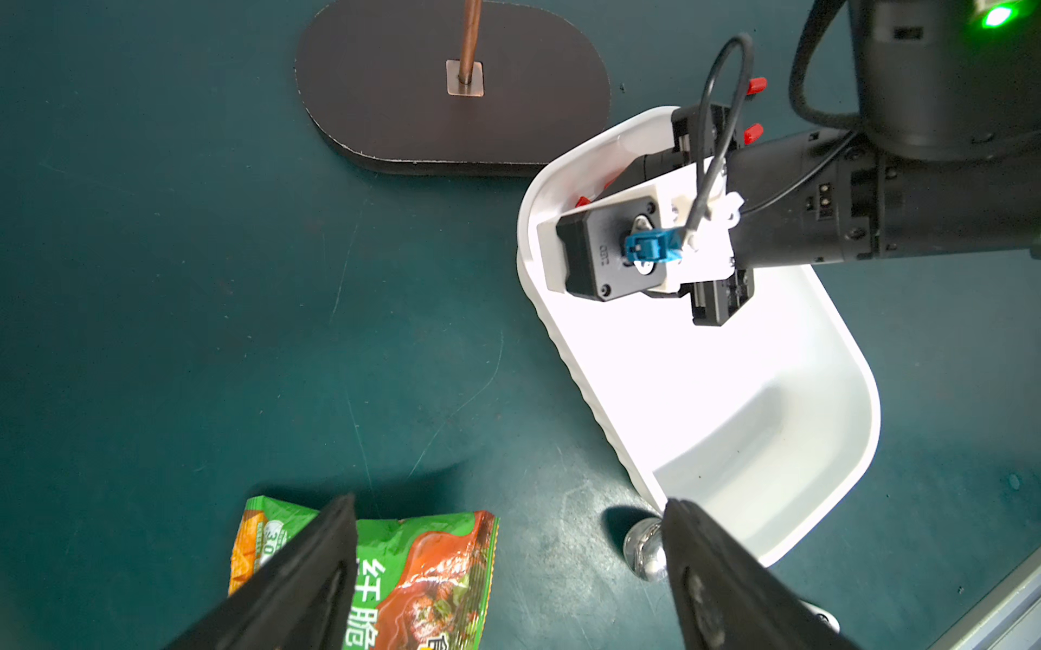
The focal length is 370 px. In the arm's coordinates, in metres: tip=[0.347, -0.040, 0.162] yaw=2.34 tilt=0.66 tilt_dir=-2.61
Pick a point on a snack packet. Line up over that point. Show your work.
Snack packet: at (424, 558)
Spot straight below the gripper: (473, 438)
Offset right in the picture: about -0.027 m
Offset up in the picture: about -0.050 m
Picture right, in the arm's axes = (cos(yaw), sin(yaw)) = (cos(2.34), sin(2.34)) = (-0.696, 0.718)
Picture up, in the arm's axes = (-sin(yaw), cos(yaw)) = (-0.718, -0.696)
Move = offset right * picture right + offset up * picture up = -0.027 * (-0.696, 0.718) + (-0.050) * (-0.718, -0.696) = (0.055, 0.015) m
New position = tip + move = (0.347, -0.040) + (0.055, 0.015) = (0.402, -0.025) m
Distance to move = sqrt(0.055^2 + 0.015^2) = 0.057 m
Already lined up (within 0.02 m)? 0.057 >= 0.02, so no
